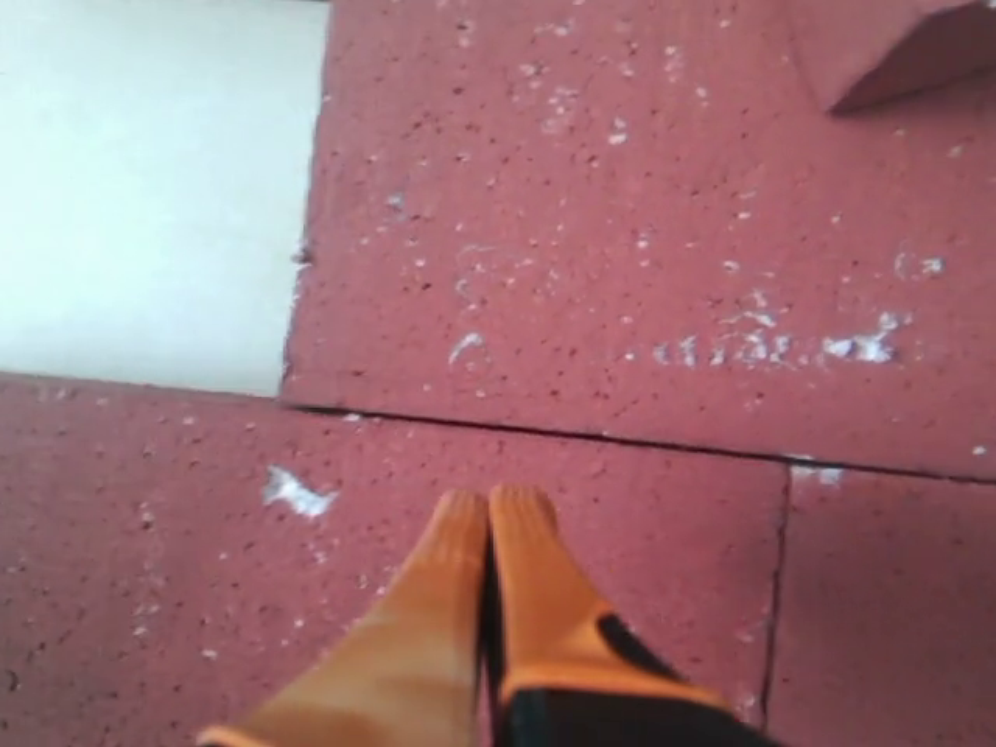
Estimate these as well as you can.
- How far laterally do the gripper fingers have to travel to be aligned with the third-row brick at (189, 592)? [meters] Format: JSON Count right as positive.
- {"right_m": -0.072}
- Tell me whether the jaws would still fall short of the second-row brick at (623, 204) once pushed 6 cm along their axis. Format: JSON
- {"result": true}
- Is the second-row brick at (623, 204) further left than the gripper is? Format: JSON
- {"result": false}
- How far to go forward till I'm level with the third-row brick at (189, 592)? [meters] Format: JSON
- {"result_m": 0.052}
